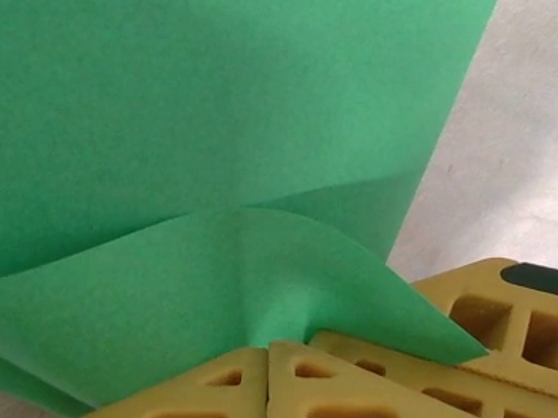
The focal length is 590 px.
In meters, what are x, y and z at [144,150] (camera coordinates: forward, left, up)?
(0.070, 0.016, 0.007)

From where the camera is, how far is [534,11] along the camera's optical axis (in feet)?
0.406

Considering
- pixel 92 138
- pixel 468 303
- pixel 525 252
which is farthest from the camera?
pixel 525 252

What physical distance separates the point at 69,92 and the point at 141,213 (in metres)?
0.020

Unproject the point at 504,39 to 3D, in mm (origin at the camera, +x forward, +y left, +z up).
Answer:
(120, -47, 35)

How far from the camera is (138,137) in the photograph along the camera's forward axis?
69 millimetres

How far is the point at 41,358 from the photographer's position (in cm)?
7.2

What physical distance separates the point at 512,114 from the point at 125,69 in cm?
10.8

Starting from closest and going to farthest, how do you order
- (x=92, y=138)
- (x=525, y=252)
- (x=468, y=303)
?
1. (x=92, y=138)
2. (x=468, y=303)
3. (x=525, y=252)

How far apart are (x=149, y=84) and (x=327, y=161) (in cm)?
3.9

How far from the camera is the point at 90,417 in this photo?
0.234ft

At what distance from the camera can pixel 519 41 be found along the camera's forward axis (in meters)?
0.126

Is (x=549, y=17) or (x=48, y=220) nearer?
(x=48, y=220)

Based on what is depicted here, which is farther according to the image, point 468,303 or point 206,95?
point 468,303

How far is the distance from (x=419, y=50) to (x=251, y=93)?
0.125 feet

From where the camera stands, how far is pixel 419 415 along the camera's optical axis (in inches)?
2.80

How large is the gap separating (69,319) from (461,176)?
0.097 m

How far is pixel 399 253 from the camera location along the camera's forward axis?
0.438 feet

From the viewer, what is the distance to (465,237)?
0.158 meters

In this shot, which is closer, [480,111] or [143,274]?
[143,274]

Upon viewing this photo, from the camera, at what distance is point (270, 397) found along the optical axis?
7.5 cm

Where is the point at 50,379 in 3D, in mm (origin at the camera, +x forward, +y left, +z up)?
(74, 29, -21)

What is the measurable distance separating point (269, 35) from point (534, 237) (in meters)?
0.162
